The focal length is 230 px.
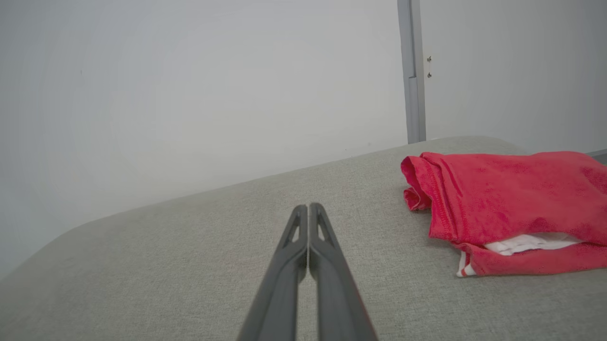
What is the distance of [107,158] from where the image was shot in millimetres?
674

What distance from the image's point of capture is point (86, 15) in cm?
50.6

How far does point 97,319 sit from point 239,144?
0.458m

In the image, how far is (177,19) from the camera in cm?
51.2

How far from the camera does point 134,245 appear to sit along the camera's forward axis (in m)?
0.397

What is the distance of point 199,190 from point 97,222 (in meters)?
0.257

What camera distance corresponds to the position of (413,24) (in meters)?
0.556

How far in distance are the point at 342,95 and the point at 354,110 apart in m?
0.052

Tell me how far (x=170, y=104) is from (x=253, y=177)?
29.1 centimetres

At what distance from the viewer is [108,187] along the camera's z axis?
718mm

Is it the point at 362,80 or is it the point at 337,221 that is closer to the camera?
the point at 337,221

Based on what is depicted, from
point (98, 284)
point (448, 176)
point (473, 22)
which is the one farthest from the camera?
point (473, 22)

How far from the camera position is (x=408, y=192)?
0.965 ft

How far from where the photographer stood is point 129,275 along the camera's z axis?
0.326 meters

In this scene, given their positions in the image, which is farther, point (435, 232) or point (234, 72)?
point (234, 72)

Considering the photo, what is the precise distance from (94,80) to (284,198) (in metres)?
0.605

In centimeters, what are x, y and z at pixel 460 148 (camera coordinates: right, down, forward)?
(27.4, -3.9, 39.6)

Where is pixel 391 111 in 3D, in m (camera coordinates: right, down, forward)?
(0.232, -0.153, 0.594)

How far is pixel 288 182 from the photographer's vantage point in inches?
16.89

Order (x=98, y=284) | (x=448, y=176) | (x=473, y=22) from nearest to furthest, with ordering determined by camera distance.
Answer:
1. (x=448, y=176)
2. (x=98, y=284)
3. (x=473, y=22)

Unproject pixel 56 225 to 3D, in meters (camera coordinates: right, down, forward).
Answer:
(-0.877, 0.193, 0.796)

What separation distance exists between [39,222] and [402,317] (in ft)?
3.929

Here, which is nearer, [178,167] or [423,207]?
[423,207]
